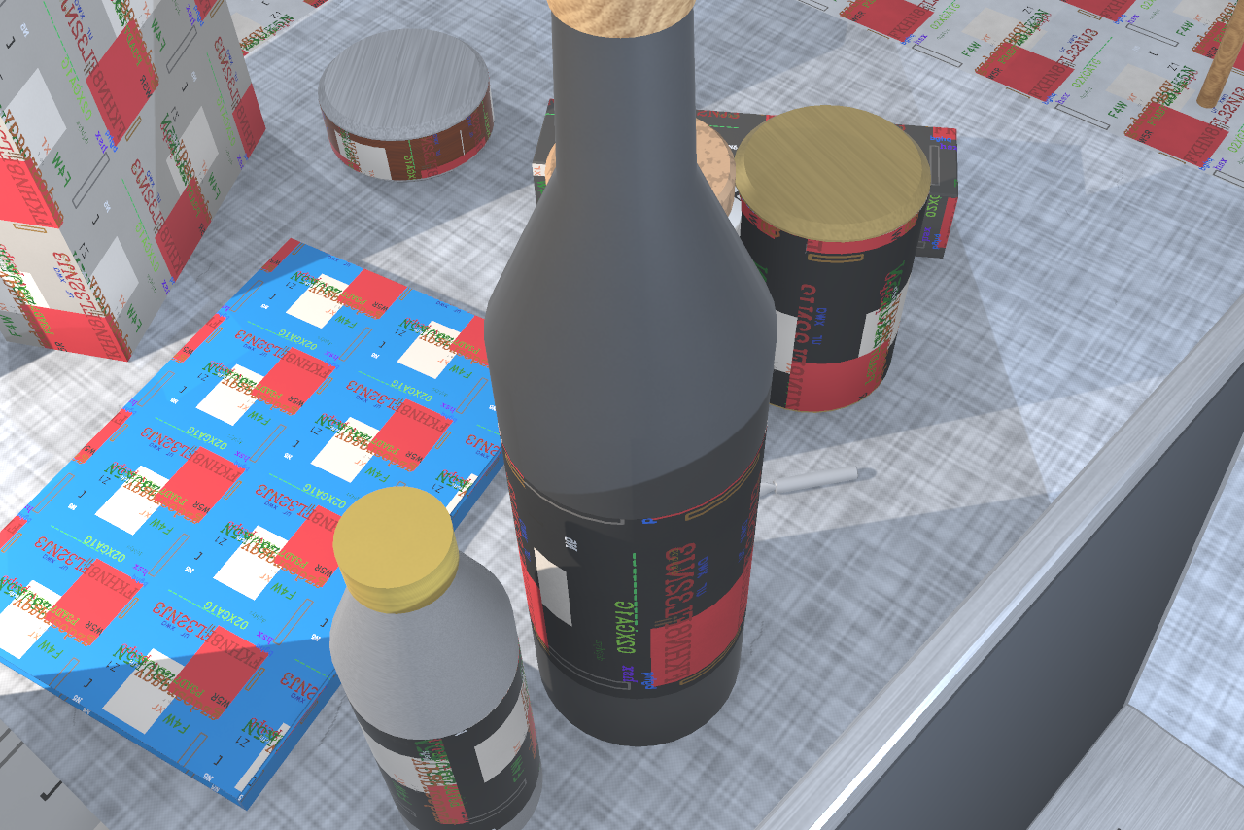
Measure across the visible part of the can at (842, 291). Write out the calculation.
True span ≈ 12.4 cm
Endpoints: (826, 105), (853, 403)
Apparent span = √((853 − 826)² + (403 − 105)²) = 299 px
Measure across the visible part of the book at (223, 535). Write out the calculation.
True span ≈ 22.4 cm
Endpoints: (90, 716), (407, 288)
Apparent span = √((407 − 90)² + (716 − 288)²) = 533 px
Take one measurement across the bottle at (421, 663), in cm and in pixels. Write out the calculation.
True span ≈ 4.9 cm
Endpoints: (340, 679), (519, 646)
Apparent span = √((519 − 340)² + (679 − 646)²) = 182 px
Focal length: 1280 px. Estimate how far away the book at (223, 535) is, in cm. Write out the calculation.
Depth = focal length × true span / apparent span = 1280 × 22.4 / 533 = 53.8 cm
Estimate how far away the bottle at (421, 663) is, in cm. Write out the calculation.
Depth = focal length × true span / apparent span = 1280 × 4.9 / 182 = 34.5 cm
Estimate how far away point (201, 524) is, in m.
0.50
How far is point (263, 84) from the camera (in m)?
0.69
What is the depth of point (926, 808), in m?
0.27
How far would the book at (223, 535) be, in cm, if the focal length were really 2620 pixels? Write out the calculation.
Depth = focal length × true span / apparent span = 2620 × 22.4 / 533 = 110.1 cm
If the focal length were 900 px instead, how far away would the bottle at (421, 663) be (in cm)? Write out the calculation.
Depth = focal length × true span / apparent span = 900 × 4.9 / 182 = 24.2 cm
